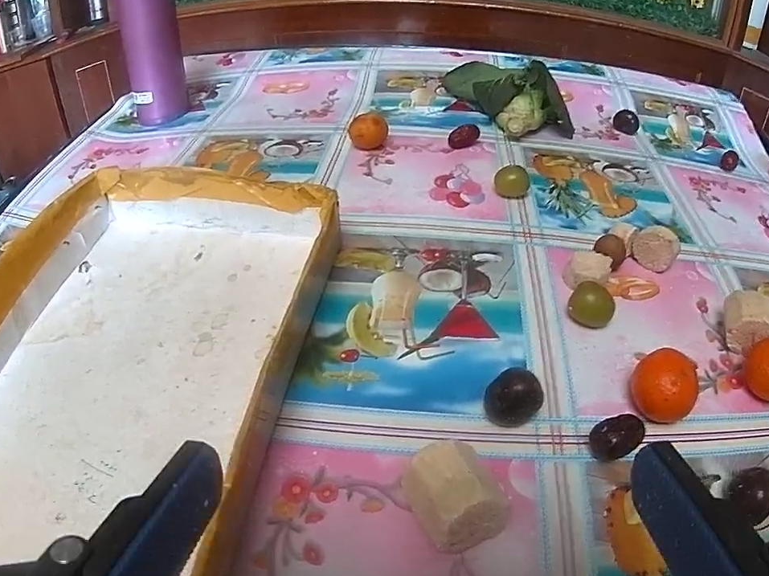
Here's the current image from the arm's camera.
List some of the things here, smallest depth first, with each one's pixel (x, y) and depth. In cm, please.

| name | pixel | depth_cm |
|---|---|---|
| beige root vegetable piece | [454, 497] | 15.9 |
| dark purple grape | [614, 438] | 19.3 |
| dark purple grape | [516, 395] | 20.2 |
| green round fruit | [590, 304] | 24.9 |
| beige root vegetable piece | [582, 267] | 27.0 |
| beige root vegetable piece | [656, 248] | 28.8 |
| green round fruit | [513, 181] | 33.7 |

